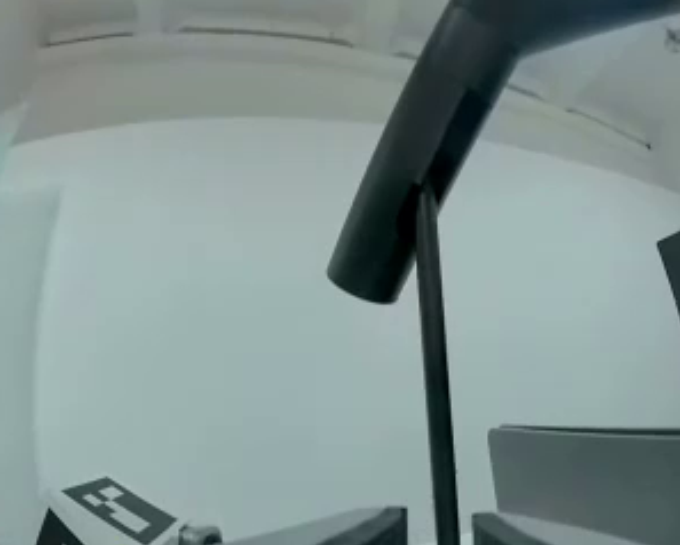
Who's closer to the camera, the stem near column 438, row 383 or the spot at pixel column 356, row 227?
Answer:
The stem near column 438, row 383
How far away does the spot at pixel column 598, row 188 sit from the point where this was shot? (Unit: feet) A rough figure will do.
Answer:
Approx. 6 feet
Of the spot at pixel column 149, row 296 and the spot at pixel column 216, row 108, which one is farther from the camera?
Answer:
The spot at pixel column 216, row 108
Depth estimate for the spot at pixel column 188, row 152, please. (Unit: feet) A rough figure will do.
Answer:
Approx. 6 feet
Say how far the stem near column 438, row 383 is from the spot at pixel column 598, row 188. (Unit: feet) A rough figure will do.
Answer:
Approx. 8 feet
